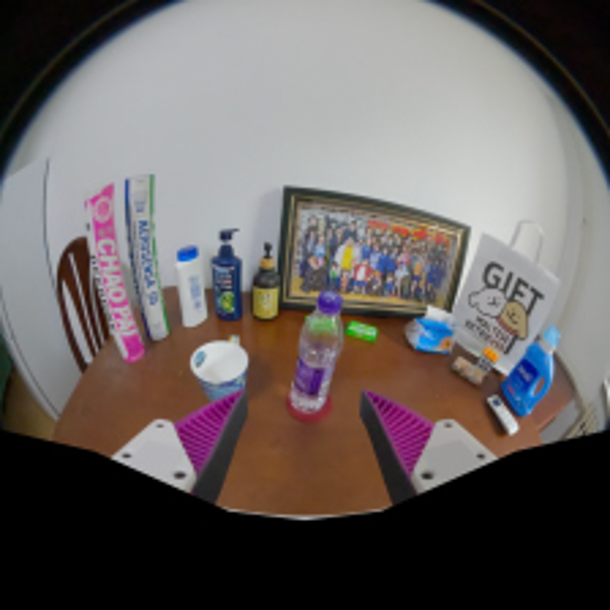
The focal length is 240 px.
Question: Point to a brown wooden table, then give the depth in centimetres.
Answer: (300, 458), 32cm

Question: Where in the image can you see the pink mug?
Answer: No pink mug visible.

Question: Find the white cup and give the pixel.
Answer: (219, 366)

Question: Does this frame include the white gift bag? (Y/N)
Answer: Y.

